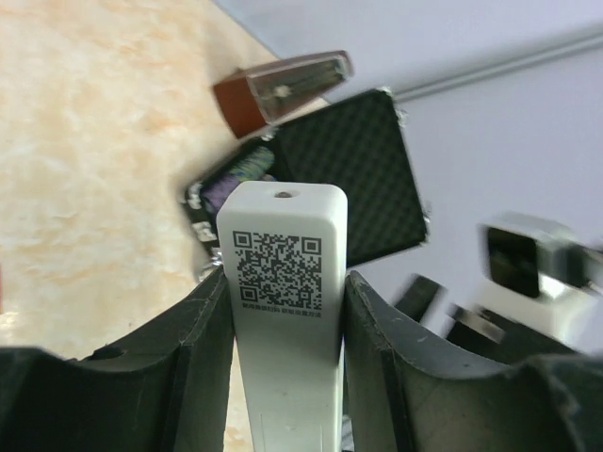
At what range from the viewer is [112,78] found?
1.541 ft

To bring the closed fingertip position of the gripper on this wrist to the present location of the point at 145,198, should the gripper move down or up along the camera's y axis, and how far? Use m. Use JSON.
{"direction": "up", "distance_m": 0.053}

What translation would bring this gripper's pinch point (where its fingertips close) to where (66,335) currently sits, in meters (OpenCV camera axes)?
(-0.225, 0.088, 0.239)

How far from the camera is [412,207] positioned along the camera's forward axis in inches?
28.66

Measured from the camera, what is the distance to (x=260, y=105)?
0.615 meters

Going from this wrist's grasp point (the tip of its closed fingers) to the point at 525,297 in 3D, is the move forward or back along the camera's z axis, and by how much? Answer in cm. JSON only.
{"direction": "forward", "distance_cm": 9.2}

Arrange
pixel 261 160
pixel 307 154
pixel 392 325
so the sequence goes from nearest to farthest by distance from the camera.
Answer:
pixel 392 325 < pixel 261 160 < pixel 307 154

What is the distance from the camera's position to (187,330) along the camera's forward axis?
0.091m

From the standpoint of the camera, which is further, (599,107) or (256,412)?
(599,107)

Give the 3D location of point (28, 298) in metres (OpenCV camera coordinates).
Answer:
(-0.251, 0.066, 0.362)

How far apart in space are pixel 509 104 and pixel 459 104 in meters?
0.103

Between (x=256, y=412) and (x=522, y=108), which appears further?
(x=522, y=108)

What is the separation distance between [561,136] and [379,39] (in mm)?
412

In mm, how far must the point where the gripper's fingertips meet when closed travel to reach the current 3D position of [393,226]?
624

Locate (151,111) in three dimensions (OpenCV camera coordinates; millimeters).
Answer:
(-193, -147, 515)

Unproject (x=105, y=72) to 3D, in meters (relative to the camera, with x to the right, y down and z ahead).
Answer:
(-0.228, -0.180, 0.464)

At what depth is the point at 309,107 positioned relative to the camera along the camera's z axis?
2.782ft

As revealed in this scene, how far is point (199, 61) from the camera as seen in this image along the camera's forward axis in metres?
0.608

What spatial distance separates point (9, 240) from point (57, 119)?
0.135 m

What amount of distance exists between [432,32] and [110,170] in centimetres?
66.5

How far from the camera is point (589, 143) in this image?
0.797 meters

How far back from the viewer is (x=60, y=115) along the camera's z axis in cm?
40.9

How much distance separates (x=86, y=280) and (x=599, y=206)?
0.864 metres

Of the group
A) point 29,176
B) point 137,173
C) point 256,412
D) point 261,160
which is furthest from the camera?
point 261,160

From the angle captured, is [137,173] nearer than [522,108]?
Yes

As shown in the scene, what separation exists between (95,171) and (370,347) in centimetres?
43.2

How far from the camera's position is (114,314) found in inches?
17.17
